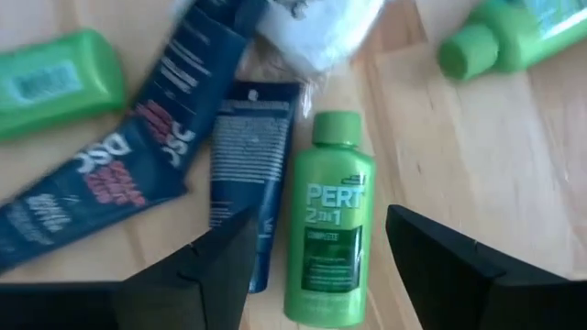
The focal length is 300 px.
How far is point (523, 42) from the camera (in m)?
0.130
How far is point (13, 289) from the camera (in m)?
0.034
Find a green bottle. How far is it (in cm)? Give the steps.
Pixel: (332, 215)
Edge pixels: (291, 216), (370, 222)
Apparent size = sqrt((370 - 291)^2 + (222 - 216)^2) = 79 px
True size: about 3.6 cm
Distance = focal length * true size / apparent size = 300 * 3.6 / 79 = 13.7 cm
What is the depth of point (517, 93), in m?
0.154
